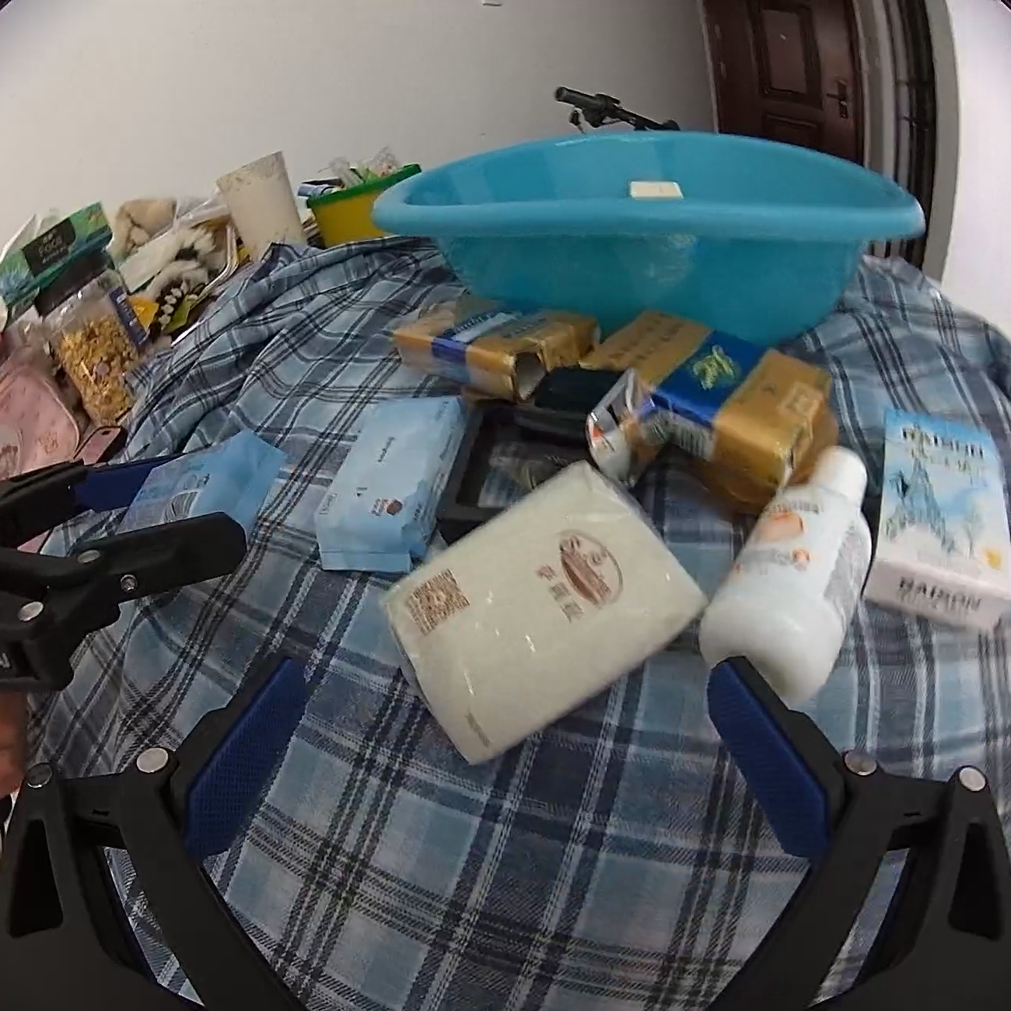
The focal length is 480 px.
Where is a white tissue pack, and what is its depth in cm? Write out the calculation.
Location: (545, 592)
Edge pixels: (420, 690), (654, 531)
Apparent size = √((654 - 420)² + (690 - 531)²) = 283 px
True size ≈ 7.4 cm
Depth = focal length × true size / apparent size = 480 × 7.4 / 283 = 12.6 cm
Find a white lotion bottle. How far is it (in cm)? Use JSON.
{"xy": [794, 576], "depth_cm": 10.2}
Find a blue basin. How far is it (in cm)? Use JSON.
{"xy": [662, 234], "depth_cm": 13.1}
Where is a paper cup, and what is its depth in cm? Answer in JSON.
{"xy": [261, 203], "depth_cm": 39.4}
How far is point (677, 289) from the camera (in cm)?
17.2
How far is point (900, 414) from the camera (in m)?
0.15
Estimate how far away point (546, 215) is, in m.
0.14
